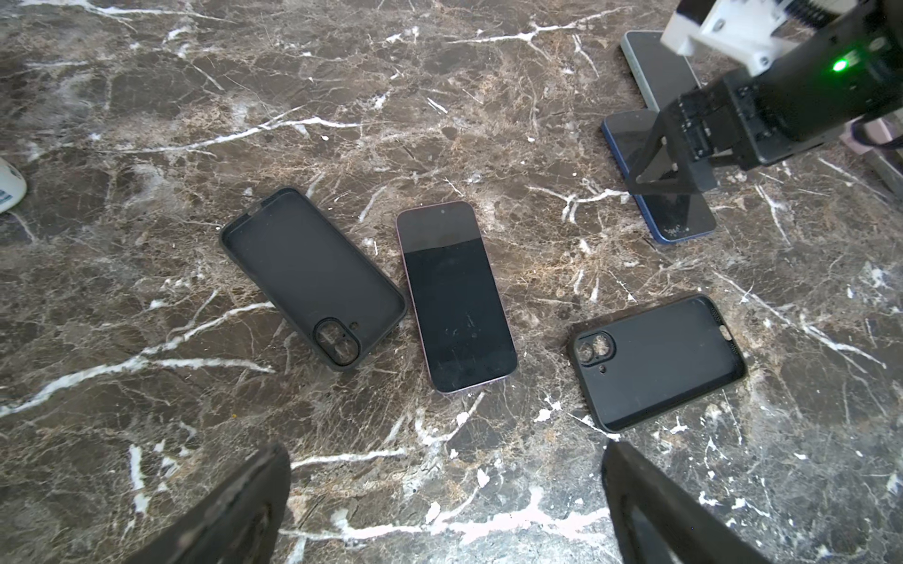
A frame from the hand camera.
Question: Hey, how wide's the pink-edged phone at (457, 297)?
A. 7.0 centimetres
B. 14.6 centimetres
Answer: A

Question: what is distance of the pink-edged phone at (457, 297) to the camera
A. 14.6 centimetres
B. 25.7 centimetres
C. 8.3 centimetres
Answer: B

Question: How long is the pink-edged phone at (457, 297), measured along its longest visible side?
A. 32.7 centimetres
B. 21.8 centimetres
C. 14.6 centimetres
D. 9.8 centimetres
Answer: C

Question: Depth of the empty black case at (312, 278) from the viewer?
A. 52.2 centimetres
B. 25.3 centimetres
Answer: B

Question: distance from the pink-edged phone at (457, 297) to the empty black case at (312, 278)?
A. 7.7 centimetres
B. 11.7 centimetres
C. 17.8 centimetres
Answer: B

